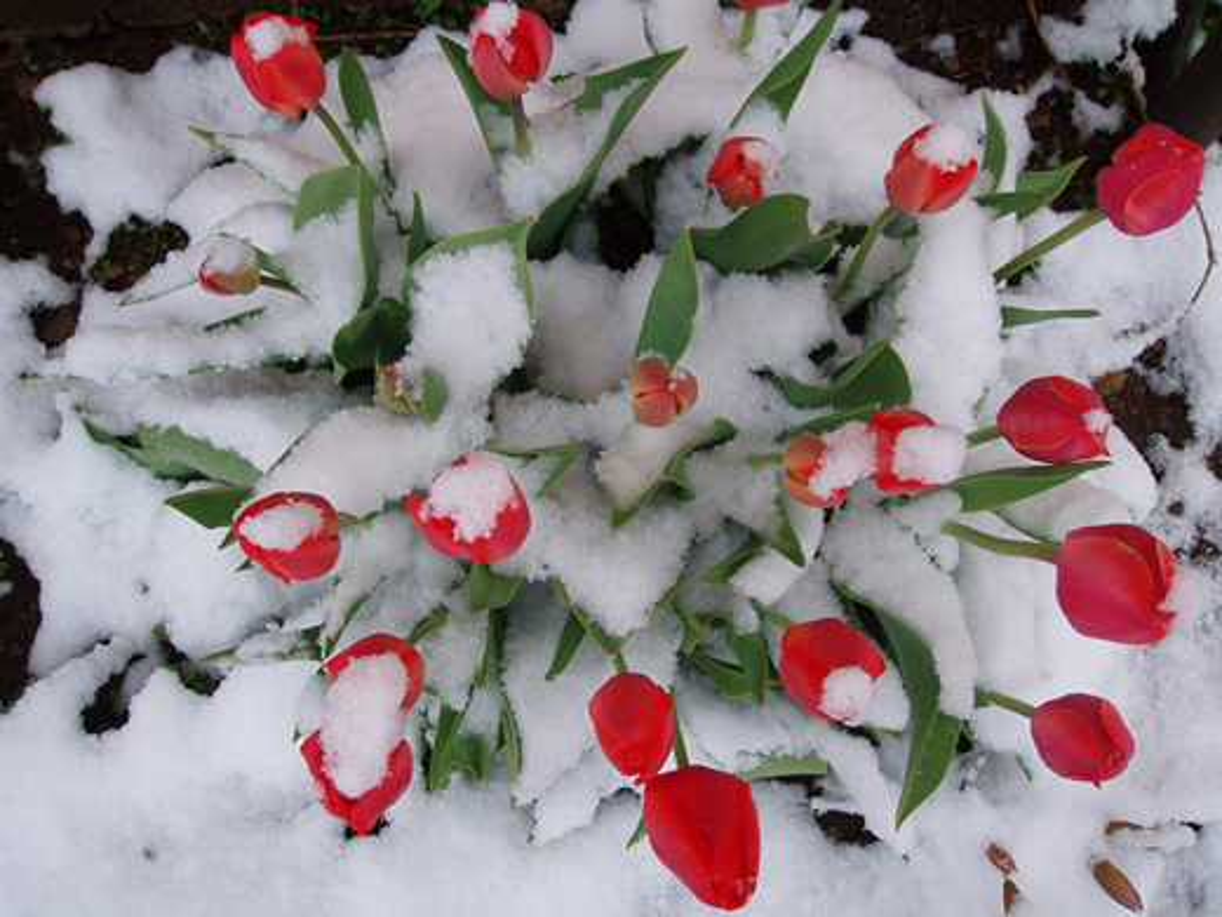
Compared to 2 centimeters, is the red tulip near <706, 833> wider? Yes
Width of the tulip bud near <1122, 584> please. ~4.6 centimeters
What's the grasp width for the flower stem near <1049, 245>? ~0.7 centimeters
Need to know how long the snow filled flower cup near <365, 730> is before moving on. ~8.1 centimeters
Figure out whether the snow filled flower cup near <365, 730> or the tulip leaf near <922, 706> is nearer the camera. The snow filled flower cup
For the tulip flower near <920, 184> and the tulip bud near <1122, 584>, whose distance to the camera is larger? The tulip flower
